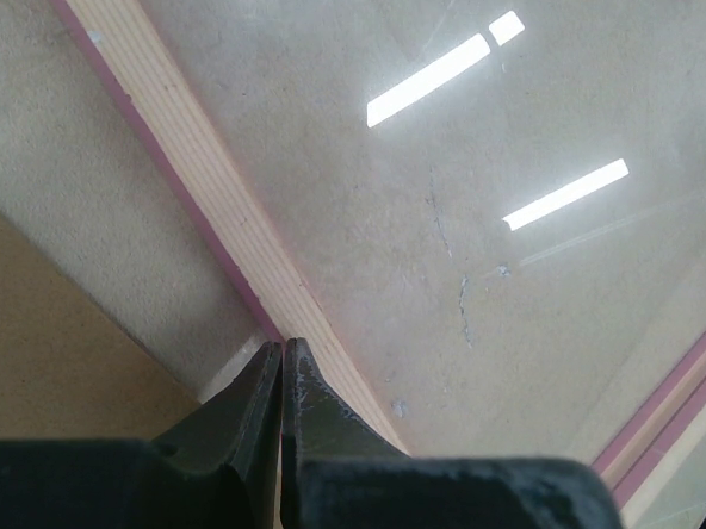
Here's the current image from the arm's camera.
Between the spot at (49, 106) and the spot at (339, 433), how far is it?
1) 0.07m 2) 0.11m 3) 0.20m
2) 0.11m
What's the distance to the spot at (62, 341) from the camera position?
1) 0.29m 2) 0.13m 3) 0.03m 4) 0.06m
2) 0.13m
Distance from camera: which is greater, the spot at (657, 210) or the spot at (438, 216)?
1) the spot at (657, 210) 2) the spot at (438, 216)
1) the spot at (657, 210)
Depth reading at the spot at (49, 106)?
1) 0.13m 2) 0.07m 3) 0.23m 4) 0.04m
1) 0.13m
how far is it the spot at (121, 186) to the spot at (296, 178)
1) 0.01m 2) 0.05m 3) 0.03m
2) 0.05m
Distance between the spot at (657, 210) and the spot at (438, 216) please
1) 0.14m 2) 0.07m
1) 0.14m
Is the spot at (121, 186) less than 0.079m from the camera?
1) Yes 2) No
2) No
